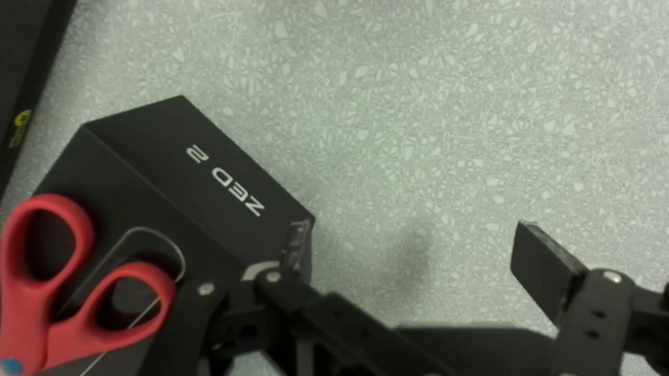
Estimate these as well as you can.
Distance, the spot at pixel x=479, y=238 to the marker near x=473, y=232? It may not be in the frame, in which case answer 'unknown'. unknown
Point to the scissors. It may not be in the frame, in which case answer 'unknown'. x=73, y=333
